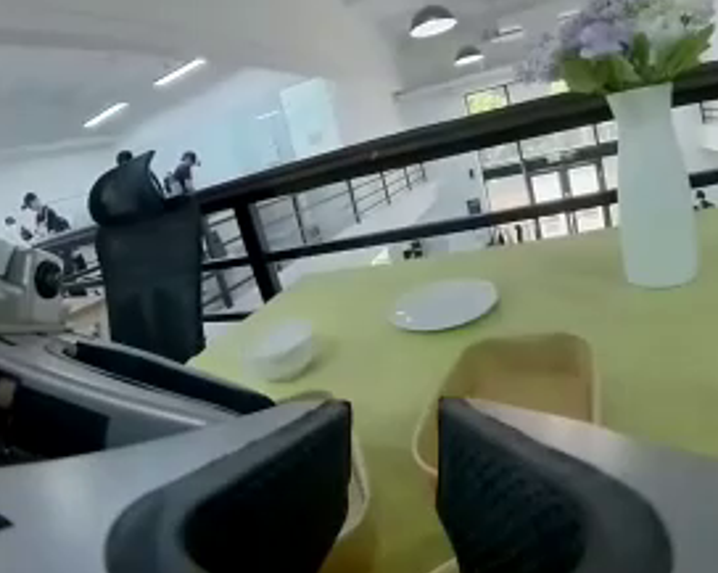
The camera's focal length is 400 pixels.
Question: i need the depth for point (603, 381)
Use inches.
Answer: 12.3in

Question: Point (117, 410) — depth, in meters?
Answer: 0.112m

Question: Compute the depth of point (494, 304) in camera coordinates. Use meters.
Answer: 0.504m

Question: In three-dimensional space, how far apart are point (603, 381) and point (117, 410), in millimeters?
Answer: 346mm

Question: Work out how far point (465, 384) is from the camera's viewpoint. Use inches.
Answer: 13.5in

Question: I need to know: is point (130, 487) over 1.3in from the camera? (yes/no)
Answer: yes

